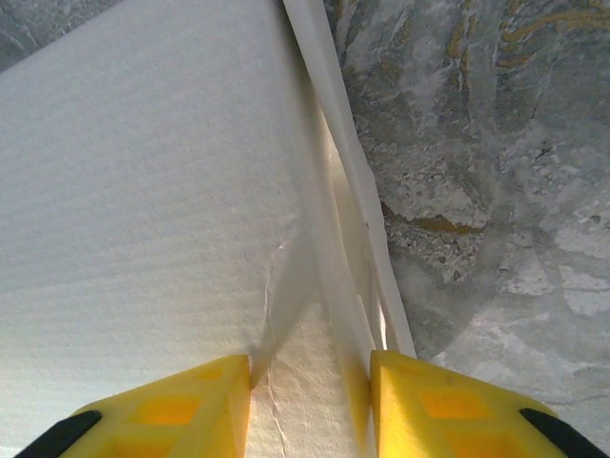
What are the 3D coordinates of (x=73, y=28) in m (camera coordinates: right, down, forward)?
(-0.086, -0.074, 0.136)

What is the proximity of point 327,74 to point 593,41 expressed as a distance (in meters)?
0.065

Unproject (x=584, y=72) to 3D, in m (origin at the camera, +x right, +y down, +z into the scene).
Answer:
(0.067, -0.038, 0.089)

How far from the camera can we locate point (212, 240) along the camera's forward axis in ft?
0.385

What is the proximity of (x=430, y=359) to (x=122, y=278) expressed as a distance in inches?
4.43

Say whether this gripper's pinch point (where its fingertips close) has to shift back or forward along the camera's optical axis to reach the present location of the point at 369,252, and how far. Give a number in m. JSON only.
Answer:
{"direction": "forward", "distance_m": 0.025}

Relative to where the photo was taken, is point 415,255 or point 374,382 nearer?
point 374,382

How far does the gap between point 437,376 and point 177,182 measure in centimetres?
9.2

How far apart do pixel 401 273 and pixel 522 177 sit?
4.5 centimetres

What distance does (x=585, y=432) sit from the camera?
0.386 ft

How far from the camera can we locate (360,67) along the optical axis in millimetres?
106

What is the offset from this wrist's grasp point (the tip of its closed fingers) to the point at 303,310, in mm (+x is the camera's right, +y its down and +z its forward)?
(-2, -12, 16)

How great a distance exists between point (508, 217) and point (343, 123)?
0.054 m

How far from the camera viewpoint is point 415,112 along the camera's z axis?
0.105m

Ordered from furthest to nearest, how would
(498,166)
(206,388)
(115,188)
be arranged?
(115,188), (498,166), (206,388)

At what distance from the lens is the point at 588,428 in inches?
4.60

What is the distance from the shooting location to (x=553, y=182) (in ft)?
0.324

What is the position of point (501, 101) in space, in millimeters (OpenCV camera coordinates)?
(51, -34, 97)

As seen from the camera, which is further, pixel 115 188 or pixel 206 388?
pixel 115 188

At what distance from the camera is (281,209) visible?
108 millimetres

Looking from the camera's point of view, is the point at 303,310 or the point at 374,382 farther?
the point at 303,310

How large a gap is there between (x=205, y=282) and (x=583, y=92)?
11.7 centimetres

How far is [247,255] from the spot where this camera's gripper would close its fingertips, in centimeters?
3.9

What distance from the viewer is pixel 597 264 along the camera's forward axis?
0.101 m

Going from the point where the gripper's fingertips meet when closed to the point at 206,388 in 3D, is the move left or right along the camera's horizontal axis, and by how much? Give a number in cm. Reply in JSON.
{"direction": "left", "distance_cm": 2.1}

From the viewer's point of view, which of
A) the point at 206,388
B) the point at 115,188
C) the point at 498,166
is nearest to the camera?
the point at 206,388

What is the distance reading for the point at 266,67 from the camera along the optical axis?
104mm
